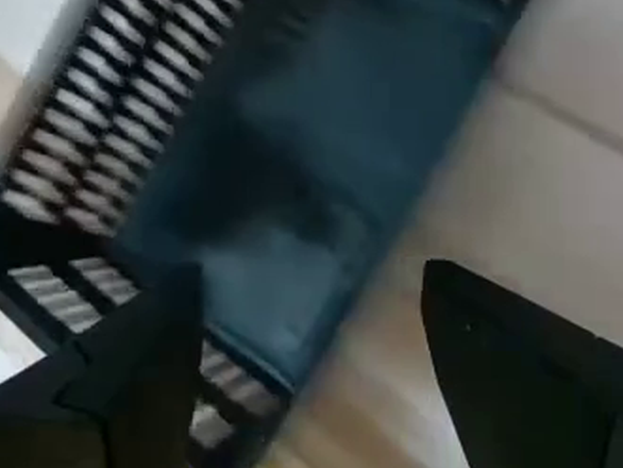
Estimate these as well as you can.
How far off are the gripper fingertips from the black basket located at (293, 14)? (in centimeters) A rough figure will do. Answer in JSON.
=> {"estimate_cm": 12}
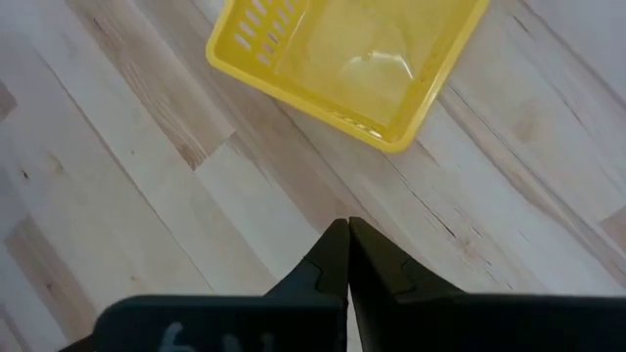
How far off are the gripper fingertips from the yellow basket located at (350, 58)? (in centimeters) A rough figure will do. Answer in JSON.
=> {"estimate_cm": 13}
